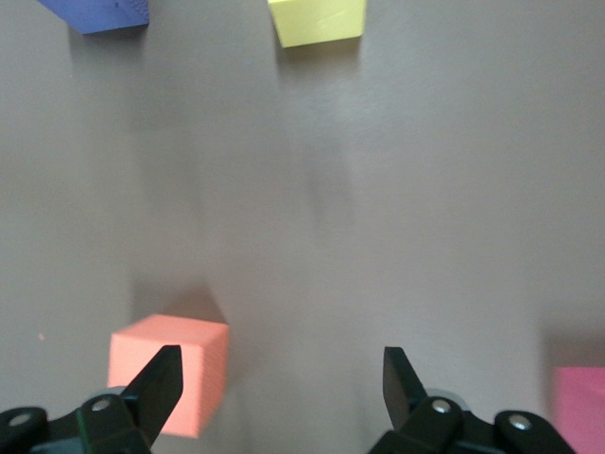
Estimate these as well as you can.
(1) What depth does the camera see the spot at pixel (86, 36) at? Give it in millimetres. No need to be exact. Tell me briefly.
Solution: The spot at pixel (86, 36) sits about 300 millimeters away.
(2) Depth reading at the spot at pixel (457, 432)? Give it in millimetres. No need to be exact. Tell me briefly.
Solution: I'd estimate 97 millimeters.
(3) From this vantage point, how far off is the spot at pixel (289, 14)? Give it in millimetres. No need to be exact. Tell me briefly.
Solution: Roughly 243 millimeters from the viewpoint.
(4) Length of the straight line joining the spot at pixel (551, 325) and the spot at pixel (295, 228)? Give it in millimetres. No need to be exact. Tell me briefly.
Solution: roughly 207 millimeters
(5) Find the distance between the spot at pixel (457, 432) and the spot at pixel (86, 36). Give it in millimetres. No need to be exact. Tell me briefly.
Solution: ~369 millimeters
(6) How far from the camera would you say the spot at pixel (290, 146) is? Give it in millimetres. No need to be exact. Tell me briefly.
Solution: Its depth is about 287 millimeters.
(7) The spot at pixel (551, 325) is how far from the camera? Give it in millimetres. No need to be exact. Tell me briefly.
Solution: That's 272 millimeters.
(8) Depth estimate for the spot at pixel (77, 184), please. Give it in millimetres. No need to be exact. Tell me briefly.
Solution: 303 millimeters or so.
